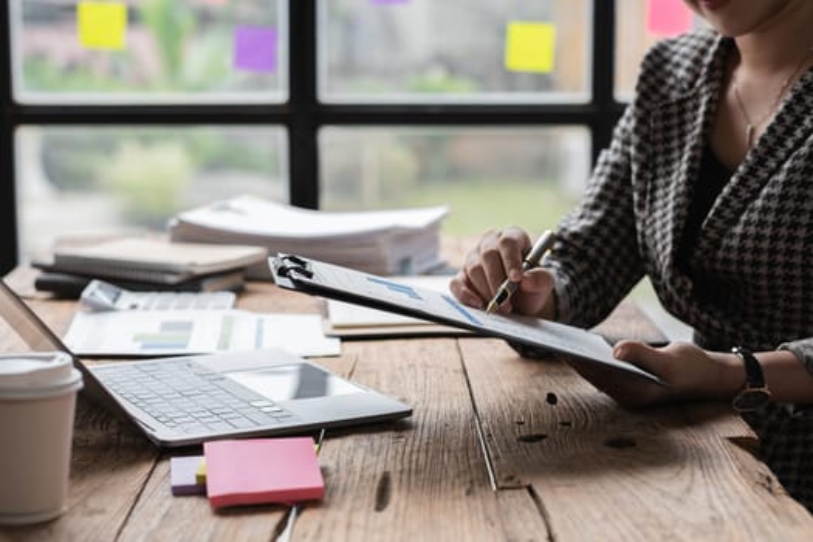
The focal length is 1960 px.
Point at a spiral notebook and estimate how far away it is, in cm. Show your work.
Location: (154, 259)
Endpoints: (51, 262), (265, 256)
Apparent span = √((265 - 51)² + (262 - 256)²) = 214 px
Physical span ≈ 20.7 cm
Depth = focal length · physical span / apparent span = 1960 · 20.7 / 214 = 189.6 cm
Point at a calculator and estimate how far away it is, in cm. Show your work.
Location: (150, 299)
Endpoints: (79, 298), (234, 301)
Apparent span = √((234 - 79)² + (301 - 298)²) = 155 px
Physical span ≈ 14.3 cm
Depth = focal length · physical span / apparent span = 1960 · 14.3 / 155 = 180.8 cm
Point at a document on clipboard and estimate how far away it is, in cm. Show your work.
Location: (442, 310)
Endpoints: (268, 260), (662, 381)
Apparent span = √((662 - 268)² + (381 - 260)²) = 412 px
Physical span ≈ 28.9 cm
Depth = focal length · physical span / apparent span = 1960 · 28.9 / 412 = 137.5 cm
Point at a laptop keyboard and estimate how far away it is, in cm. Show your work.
Location: (191, 397)
Endpoints: (93, 372), (295, 420)
Apparent span = √((295 - 93)² + (420 - 372)²) = 208 px
Physical span ≈ 14.7 cm
Depth = focal length · physical span / apparent span = 1960 · 14.7 / 208 = 138.5 cm
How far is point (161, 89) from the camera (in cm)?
248.0
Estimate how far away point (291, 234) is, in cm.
196.9
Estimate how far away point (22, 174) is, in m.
2.501
